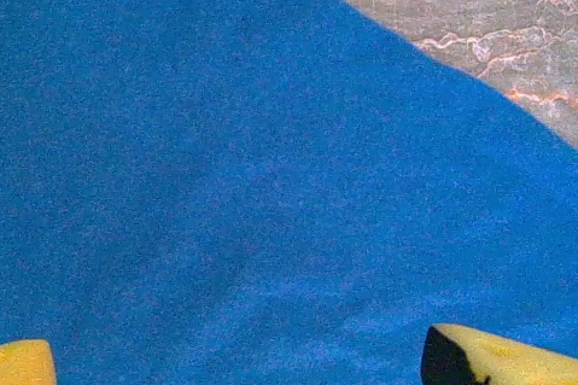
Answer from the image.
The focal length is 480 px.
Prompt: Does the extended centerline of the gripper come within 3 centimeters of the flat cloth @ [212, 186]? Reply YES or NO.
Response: YES

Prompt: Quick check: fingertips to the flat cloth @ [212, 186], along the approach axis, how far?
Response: The flat cloth @ [212, 186] is 3.5 inches ahead.

